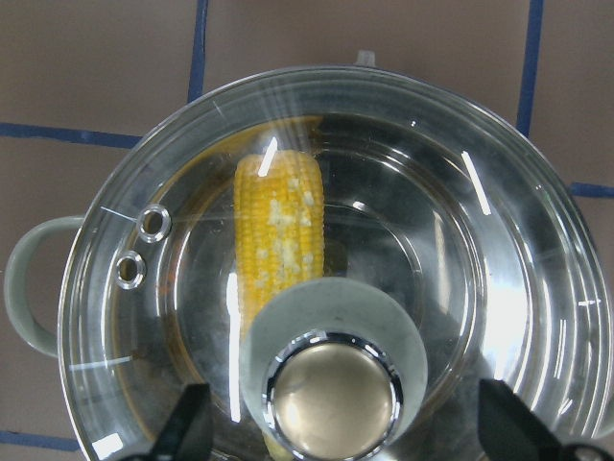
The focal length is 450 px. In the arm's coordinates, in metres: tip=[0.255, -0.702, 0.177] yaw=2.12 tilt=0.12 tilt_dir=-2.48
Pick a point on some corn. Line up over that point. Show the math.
Corn: pixel (277, 231)
Going straight down, the gripper lands at: (341, 391)
Error right in the image ≈ -0.028 m
Error up in the image ≈ 0.058 m
Image right, in the arm's axes = (cos(yaw), sin(yaw)) = (cos(2.12), sin(2.12)) = (-0.522, 0.853)
Image up, in the arm's axes = (-sin(yaw), cos(yaw)) = (-0.853, -0.522)
Move = error right × image right + error up × image up = -0.028 × (-0.522, 0.853) + 0.058 × (-0.853, -0.522) = (-0.035, -0.054) m
Target = tip + move = (0.255, -0.702) + (-0.035, -0.054) = (0.220, -0.756) m
Distance to move = √((-0.035)² + (-0.054)²) = 0.064 m
Lined up to begin with (within 0.02 m)? 0.064 ≥ 0.02, so no
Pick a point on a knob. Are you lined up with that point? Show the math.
Knob: pixel (334, 383)
Going straight down, the gripper lands at: (341, 391)
Error right in the image ≈ -0.003 m
Error up in the image ≈ 0.009 m
Image right, in the arm's axes = (cos(yaw), sin(yaw)) = (cos(2.12), sin(2.12)) = (-0.522, 0.853)
Image up, in the arm's axes = (-sin(yaw), cos(yaw)) = (-0.853, -0.522)
Move = error right × image right + error up × image up = -0.003 × (-0.522, 0.853) + 0.009 × (-0.853, -0.522) = (-0.006, -0.007) m
Target = tip + move = (0.255, -0.702) + (-0.006, -0.007) = (0.249, -0.709) m
Distance to move = √((-0.006)² + (-0.007)²) = 0.009 m
Lined up (within 0.02 m)? 0.009 < 0.02, so yes
